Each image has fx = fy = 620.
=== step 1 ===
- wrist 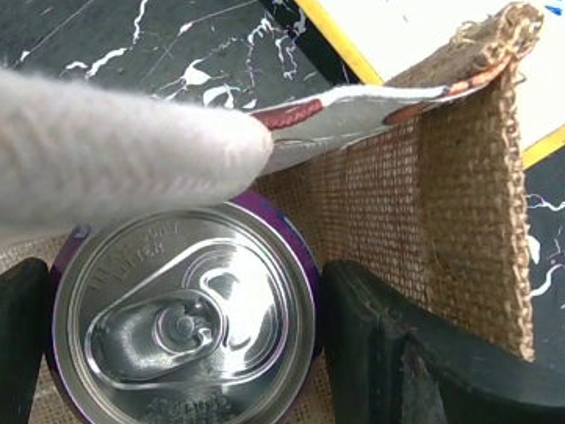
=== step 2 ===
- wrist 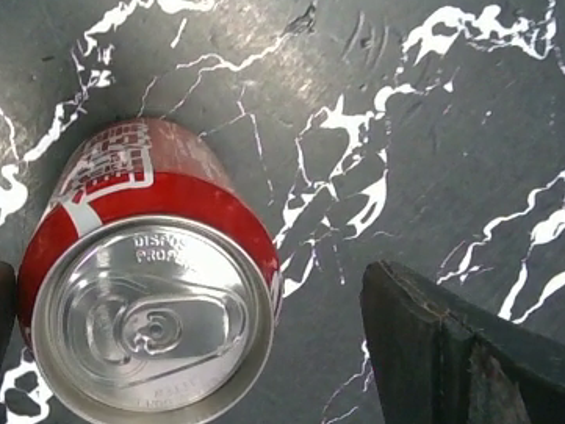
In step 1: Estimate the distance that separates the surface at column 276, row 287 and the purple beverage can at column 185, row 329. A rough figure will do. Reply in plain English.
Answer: They're about 2 centimeters apart.
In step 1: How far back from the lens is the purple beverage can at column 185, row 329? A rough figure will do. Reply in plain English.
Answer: Its depth is about 13 centimeters.
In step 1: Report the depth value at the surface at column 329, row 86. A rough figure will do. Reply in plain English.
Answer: Maybe 25 centimeters.
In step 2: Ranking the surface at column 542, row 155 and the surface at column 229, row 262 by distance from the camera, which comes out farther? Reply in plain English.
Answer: The farther one is the surface at column 542, row 155.
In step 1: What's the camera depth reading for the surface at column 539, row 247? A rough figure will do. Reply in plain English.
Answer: About 27 centimeters from the camera.
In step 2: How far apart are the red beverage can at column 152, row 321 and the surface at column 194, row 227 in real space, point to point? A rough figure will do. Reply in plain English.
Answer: It's about 2 centimeters.
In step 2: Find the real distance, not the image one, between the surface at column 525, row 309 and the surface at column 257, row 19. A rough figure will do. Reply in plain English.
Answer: 18 centimeters
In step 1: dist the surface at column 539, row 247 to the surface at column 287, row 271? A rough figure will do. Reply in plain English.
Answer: Somewhere around 17 centimeters.
